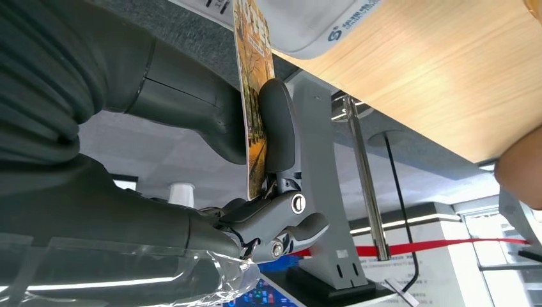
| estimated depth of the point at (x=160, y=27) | 115.7 centimeters. |
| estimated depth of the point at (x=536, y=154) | 42.5 centimeters. |
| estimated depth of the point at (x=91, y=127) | 185.7 centimeters. |
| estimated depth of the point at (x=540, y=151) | 41.8 centimeters. |
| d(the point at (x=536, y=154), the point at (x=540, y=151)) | 0.8 centimeters. |
